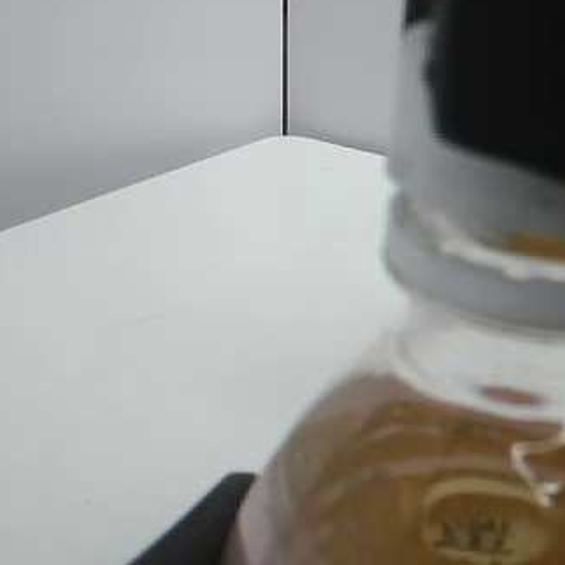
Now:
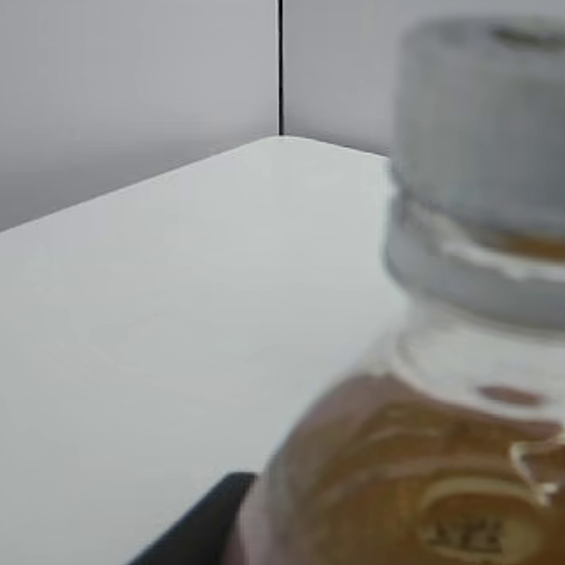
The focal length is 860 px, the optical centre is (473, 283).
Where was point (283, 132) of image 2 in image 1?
[286, 132]
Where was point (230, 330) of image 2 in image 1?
[230, 331]
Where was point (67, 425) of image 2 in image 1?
[65, 425]
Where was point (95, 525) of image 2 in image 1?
[92, 526]
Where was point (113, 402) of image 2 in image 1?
[111, 403]
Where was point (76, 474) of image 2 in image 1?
[73, 475]
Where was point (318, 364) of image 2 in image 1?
[317, 365]
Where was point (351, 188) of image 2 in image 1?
[352, 189]
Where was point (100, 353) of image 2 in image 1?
[99, 353]
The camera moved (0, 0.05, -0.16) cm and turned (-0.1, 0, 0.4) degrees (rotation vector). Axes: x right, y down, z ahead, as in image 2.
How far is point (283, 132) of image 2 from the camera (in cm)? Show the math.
In image 1: (286, 132)
Lens distortion: small
Without the rotation = (286, 132) rotated by (0.1, 0, -0.4) degrees = (285, 132)
Parallax in x = 285 - 283 = 2 px, too small to triangulate
Depth ≈ 76.3 cm
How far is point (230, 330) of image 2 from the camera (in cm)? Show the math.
In image 1: (230, 331)
Lens distortion: small
Without the rotation = (230, 331) rotated by (0.1, 0, -0.4) degrees = (230, 331)
Parallax in y = 331 - 330 = 1 px, too small to triangulate
Depth ≈ 43.8 cm
